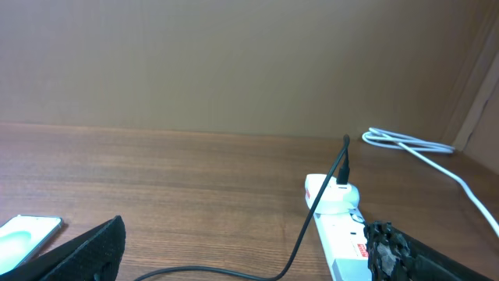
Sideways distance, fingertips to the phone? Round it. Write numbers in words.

Left twenty-eight centimetres

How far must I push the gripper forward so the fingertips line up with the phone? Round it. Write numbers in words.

Seventeen centimetres

